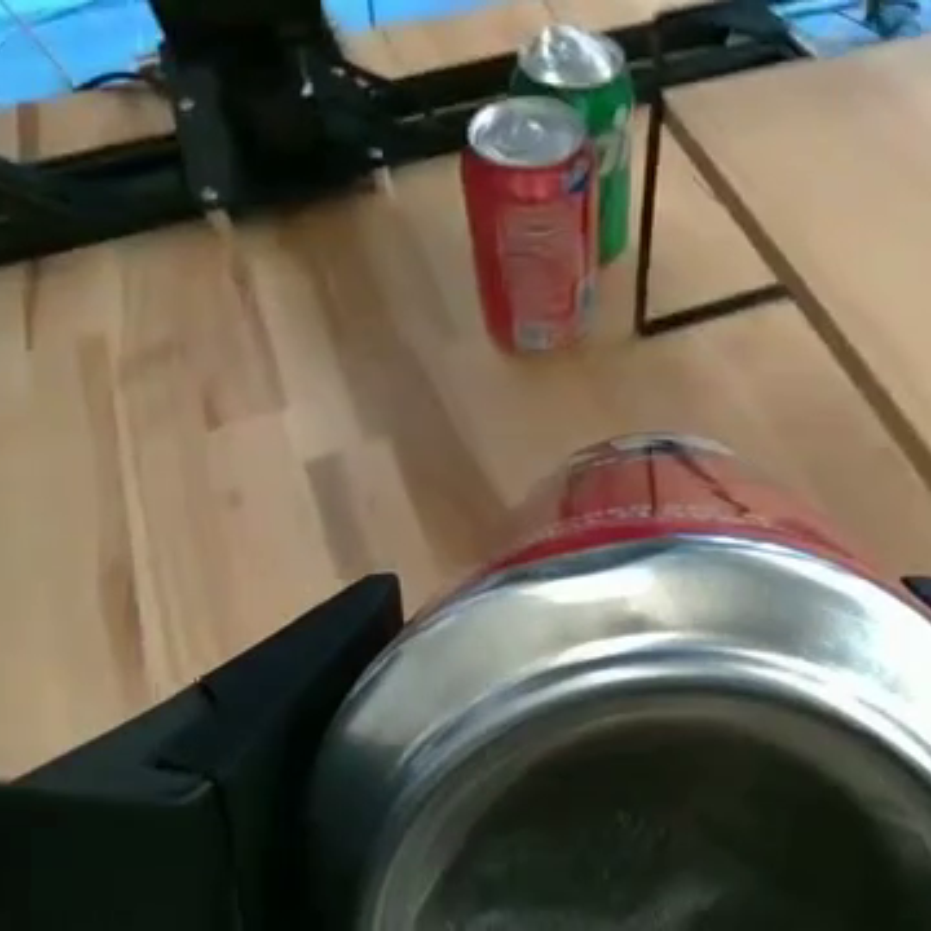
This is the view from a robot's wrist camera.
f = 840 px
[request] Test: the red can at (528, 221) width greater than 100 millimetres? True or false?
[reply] false
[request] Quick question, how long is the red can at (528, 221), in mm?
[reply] roughly 127 millimetres
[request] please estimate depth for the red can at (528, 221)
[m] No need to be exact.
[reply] roughly 0.39 metres
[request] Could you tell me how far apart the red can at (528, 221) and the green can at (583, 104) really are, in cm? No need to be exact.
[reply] roughly 7 centimetres
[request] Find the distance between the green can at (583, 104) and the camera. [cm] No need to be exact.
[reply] roughly 41 centimetres
